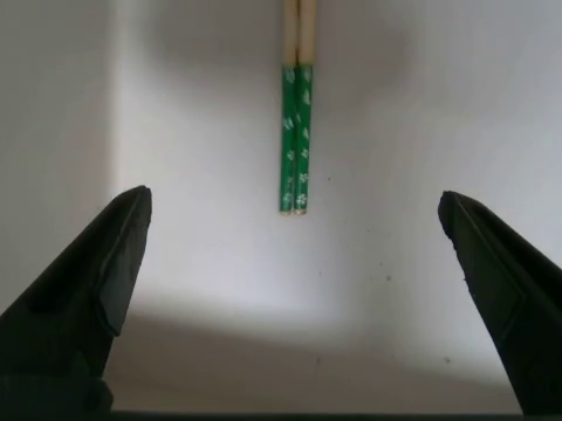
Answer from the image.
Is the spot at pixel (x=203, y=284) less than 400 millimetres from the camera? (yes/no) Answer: yes
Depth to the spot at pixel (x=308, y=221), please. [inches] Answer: Somewhere near 8.9 inches.
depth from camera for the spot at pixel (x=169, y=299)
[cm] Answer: Roughly 24.9 centimetres.
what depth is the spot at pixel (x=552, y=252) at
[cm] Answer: Close to 22.3 centimetres.
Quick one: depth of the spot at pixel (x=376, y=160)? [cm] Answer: About 21.2 centimetres.
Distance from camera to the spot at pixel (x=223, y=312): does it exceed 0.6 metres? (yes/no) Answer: no
